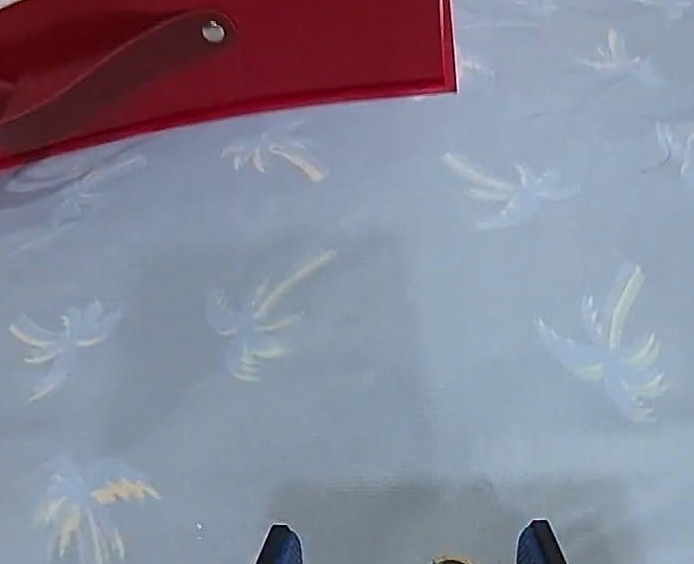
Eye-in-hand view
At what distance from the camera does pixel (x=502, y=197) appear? 21.6 cm
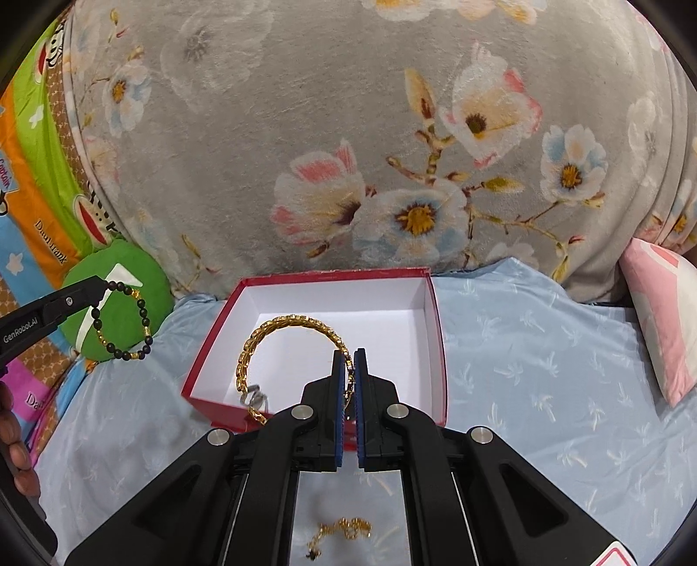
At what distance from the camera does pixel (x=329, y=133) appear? 35.1 cm
